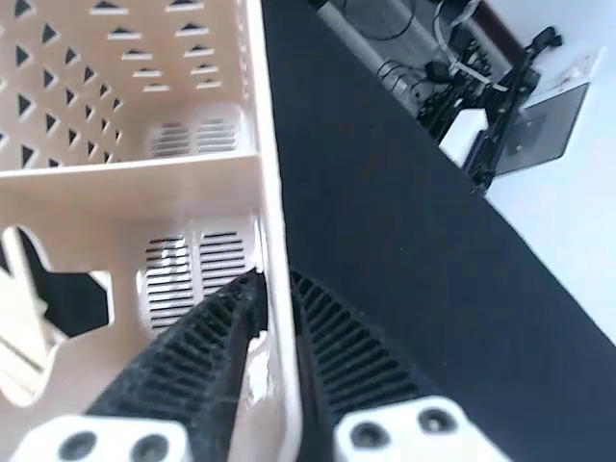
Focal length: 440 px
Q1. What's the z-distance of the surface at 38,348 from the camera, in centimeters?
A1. 20.2 cm

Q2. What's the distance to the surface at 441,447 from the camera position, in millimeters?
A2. 73 mm

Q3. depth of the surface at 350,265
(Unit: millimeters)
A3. 277 mm

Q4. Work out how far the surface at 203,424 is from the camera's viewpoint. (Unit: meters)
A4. 0.081 m

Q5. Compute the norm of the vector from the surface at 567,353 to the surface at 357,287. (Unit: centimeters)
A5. 19.0 cm

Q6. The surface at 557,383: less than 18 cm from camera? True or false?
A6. false

